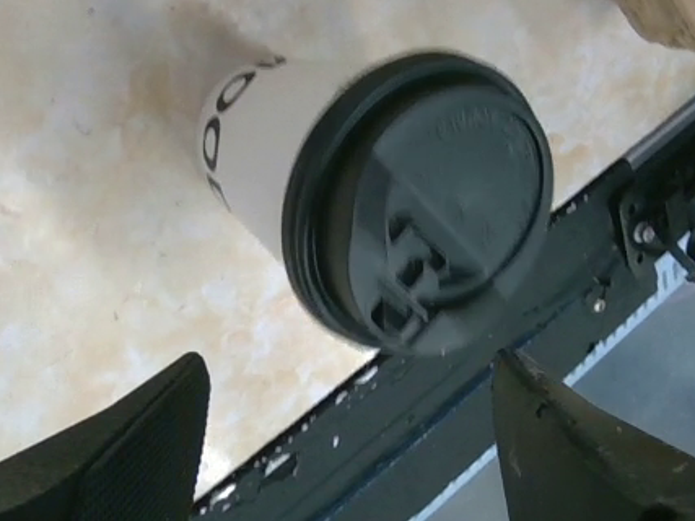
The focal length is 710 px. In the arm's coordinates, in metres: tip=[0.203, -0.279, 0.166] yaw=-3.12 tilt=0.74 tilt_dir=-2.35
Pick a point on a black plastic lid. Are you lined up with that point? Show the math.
Black plastic lid: at (422, 178)
Going straight down, the gripper lands at: (131, 201)
Offset right in the picture ~ 0.046 m
Offset up in the picture ~ 0.027 m
Picture right, in the arm's axes = (cos(yaw), sin(yaw)) = (cos(-3.12), sin(-3.12)) = (-1.000, -0.022)
Picture up, in the arm's axes = (-sin(yaw), cos(yaw)) = (0.022, -1.000)
Move = offset right * picture right + offset up * picture up = 0.046 * (-1.000, -0.022) + 0.027 * (0.022, -1.000) = (-0.045, -0.028) m
Target = tip + move = (0.203, -0.279) + (-0.045, -0.028) = (0.158, -0.307) m
Length of the move = sqrt((-0.045)**2 + (-0.028)**2) = 0.053 m
Lined up (within 0.02 m)? 0.053 >= 0.02, so no
